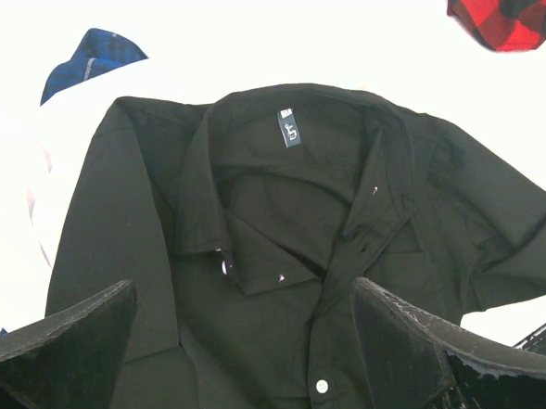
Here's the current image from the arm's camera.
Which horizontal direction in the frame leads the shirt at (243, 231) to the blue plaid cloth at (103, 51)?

left

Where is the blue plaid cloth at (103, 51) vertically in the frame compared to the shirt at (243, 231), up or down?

up

